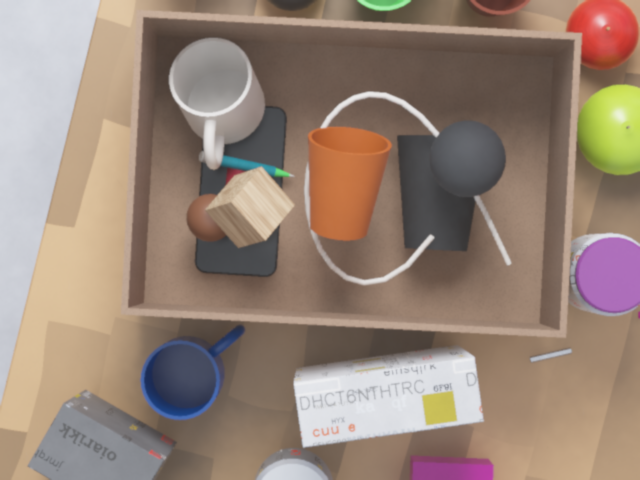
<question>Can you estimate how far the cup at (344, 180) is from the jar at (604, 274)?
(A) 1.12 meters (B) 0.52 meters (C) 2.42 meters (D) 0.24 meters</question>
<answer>(D) 0.24 meters</answer>
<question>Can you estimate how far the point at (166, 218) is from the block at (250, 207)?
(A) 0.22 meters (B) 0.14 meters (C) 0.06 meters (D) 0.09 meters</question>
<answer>(B) 0.14 meters</answer>
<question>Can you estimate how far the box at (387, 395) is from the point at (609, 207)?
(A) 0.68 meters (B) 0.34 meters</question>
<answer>(B) 0.34 meters</answer>
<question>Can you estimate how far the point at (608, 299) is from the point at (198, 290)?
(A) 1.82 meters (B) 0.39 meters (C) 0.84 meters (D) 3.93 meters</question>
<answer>(B) 0.39 meters</answer>
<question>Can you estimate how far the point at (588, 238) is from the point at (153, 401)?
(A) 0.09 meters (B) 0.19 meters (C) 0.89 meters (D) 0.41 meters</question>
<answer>(D) 0.41 meters</answer>
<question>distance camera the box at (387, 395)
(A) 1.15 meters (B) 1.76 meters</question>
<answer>(B) 1.76 meters</answer>
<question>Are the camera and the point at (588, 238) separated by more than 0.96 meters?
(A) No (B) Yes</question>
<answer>(B) Yes</answer>
